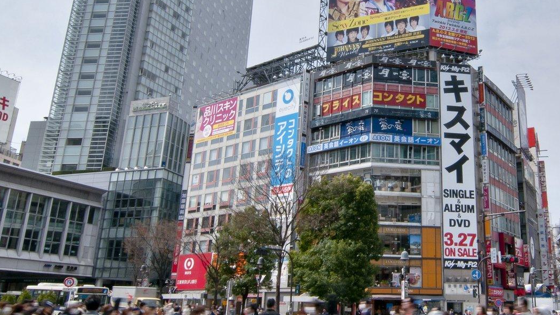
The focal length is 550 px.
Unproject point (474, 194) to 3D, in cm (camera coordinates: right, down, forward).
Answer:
(1785, 346, 4815)

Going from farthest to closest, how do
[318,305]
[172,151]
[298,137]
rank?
1. [172,151]
2. [298,137]
3. [318,305]

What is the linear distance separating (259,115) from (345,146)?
13.8m

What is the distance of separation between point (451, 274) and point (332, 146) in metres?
16.5

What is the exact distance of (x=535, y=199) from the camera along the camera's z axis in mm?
74238

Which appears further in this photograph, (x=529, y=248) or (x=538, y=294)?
(x=529, y=248)

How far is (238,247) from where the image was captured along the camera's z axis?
1715 inches

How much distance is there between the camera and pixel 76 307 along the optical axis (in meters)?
14.6

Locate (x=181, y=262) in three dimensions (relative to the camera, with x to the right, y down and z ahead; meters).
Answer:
(-5.15, 5.72, 31.69)

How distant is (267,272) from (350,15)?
28617mm

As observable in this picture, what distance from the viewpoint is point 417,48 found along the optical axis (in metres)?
52.0

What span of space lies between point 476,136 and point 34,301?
43.1 m

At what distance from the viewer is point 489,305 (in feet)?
152

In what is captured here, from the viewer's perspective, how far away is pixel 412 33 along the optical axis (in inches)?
2063

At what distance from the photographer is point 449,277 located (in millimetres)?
46670

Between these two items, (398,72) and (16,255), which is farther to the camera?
(16,255)

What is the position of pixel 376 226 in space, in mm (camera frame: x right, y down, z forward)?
(7179, 5108, 39957)

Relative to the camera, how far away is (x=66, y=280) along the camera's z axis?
3566 cm

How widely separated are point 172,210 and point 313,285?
143 ft

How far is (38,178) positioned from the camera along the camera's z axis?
6525 centimetres

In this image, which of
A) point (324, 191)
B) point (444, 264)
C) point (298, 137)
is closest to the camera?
point (324, 191)

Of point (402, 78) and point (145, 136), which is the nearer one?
point (402, 78)

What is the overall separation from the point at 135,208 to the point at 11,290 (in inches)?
625
